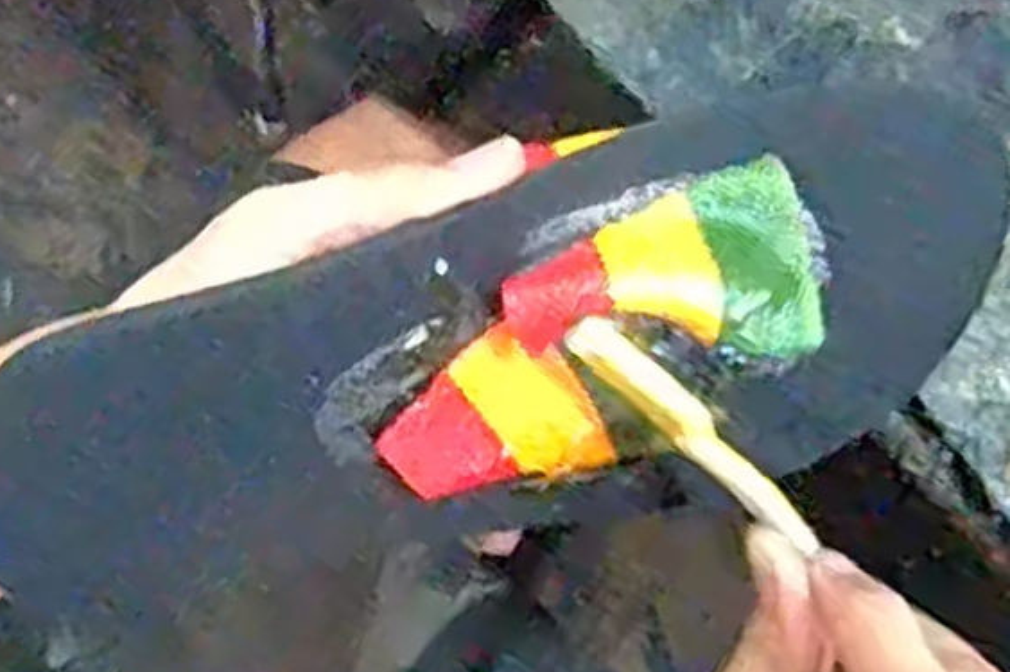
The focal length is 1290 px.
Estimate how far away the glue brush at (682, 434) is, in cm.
32.2
